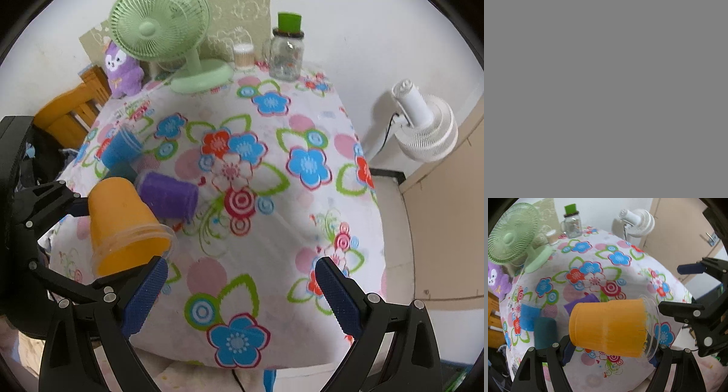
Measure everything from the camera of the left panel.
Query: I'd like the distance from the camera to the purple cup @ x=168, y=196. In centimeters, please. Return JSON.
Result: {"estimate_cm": 22.9}
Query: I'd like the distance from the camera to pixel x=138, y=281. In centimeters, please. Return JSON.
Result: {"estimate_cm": 8.0}
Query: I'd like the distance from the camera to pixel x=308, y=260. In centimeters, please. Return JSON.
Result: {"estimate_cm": 24.2}
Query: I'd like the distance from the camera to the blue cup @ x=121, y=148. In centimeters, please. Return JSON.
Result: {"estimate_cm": 27.9}
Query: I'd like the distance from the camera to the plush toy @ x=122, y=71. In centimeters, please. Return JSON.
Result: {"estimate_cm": 34.7}
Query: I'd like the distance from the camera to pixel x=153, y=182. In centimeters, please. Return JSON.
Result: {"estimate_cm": 22.9}
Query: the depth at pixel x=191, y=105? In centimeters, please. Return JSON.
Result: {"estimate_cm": 37.3}
